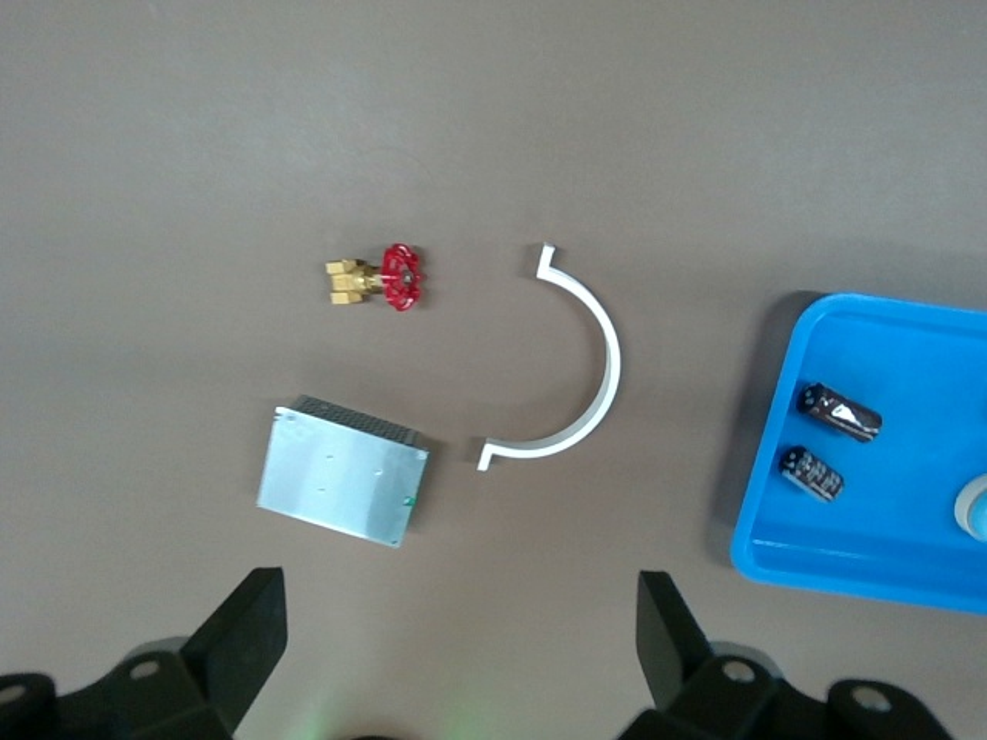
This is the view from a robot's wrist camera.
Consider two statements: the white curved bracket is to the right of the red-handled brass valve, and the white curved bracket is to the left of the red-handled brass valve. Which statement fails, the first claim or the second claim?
The second claim.
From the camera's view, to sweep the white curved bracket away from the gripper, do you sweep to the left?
No.
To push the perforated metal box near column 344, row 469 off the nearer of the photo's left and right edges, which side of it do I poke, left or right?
Right.
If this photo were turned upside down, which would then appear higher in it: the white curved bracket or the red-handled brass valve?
The white curved bracket.
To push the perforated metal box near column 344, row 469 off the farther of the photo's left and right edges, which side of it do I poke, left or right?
Left.
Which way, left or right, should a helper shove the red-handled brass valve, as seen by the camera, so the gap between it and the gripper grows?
Left.
